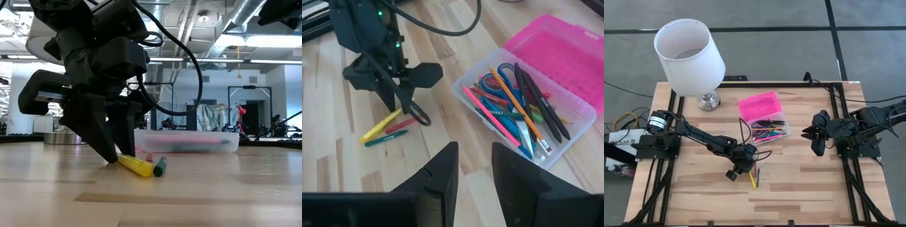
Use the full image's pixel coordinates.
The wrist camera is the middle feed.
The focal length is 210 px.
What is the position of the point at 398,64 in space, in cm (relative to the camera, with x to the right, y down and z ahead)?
(-9.2, -8.3, 35.7)

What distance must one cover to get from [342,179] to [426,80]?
0.803 feet

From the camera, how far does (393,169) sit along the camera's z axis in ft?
1.229

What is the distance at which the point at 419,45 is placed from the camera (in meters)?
0.516

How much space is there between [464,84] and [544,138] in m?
0.174

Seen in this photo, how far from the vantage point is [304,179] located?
1.318 ft

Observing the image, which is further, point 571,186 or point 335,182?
point 335,182

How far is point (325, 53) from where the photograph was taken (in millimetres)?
580

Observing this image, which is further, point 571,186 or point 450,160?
point 450,160

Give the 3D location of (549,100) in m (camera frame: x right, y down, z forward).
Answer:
(0.171, -0.023, 0.364)

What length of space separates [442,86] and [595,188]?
31.8 centimetres

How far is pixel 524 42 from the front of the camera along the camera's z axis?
1.457 feet

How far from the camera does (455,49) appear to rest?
0.485m

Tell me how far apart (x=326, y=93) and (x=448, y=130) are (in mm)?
327

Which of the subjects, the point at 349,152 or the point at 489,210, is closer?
the point at 489,210

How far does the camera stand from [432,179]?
66 mm

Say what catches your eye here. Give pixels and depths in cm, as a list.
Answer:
- supply box (525, 119): 34.4 cm

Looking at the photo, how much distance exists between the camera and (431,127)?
15.75 inches
